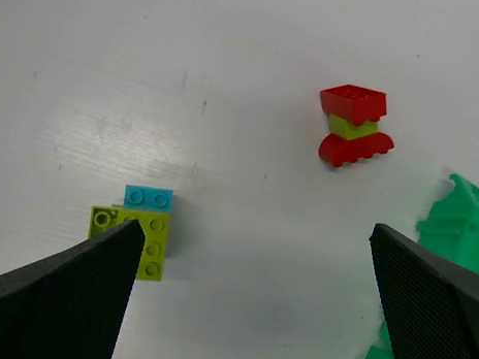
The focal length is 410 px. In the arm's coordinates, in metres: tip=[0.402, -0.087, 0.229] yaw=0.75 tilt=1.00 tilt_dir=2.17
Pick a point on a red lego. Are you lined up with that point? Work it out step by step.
Red lego: at (358, 105)
Going straight down, the gripper lands at: (209, 224)
Error right in the image: about 0.113 m
Error up in the image: about 0.097 m
Image right, in the arm's axes = (cos(yaw), sin(yaw)) = (cos(0.75), sin(0.75)) = (0.732, 0.682)
Image up, in the arm's axes = (-sin(yaw), cos(yaw)) = (-0.682, 0.732)
Move = error right * image right + error up * image up = 0.113 * (0.732, 0.682) + 0.097 * (-0.682, 0.732) = (0.017, 0.148) m
Target = tip + move = (0.402, -0.087) + (0.017, 0.148) = (0.419, 0.061) m
Distance to move = sqrt(0.017^2 + 0.148^2) = 0.149 m
Lined up (within 0.02 m)? 0.149 >= 0.02, so no
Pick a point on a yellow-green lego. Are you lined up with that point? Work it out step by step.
Yellow-green lego: at (342, 127)
Going straight down, the gripper lands at: (209, 224)
Error right in the image: about 0.110 m
Error up in the image: about 0.086 m
Image right, in the arm's axes = (cos(yaw), sin(yaw)) = (cos(0.75), sin(0.75)) = (0.732, 0.682)
Image up, in the arm's axes = (-sin(yaw), cos(yaw)) = (-0.682, 0.732)
Move = error right * image right + error up * image up = 0.110 * (0.732, 0.682) + 0.086 * (-0.682, 0.732) = (0.022, 0.138) m
Target = tip + move = (0.402, -0.087) + (0.022, 0.138) = (0.424, 0.051) m
Distance to move = sqrt(0.022^2 + 0.138^2) = 0.140 m
Lined up (within 0.02 m)? 0.140 >= 0.02, so no
